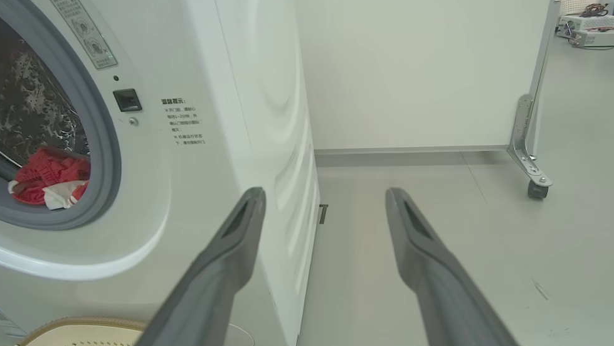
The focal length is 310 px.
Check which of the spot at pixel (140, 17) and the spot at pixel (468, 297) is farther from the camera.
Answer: The spot at pixel (140, 17) is the more distant one.
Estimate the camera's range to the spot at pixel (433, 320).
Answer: Looks like 69 mm.
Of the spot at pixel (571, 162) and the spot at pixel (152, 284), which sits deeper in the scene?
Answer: Probably the spot at pixel (571, 162).
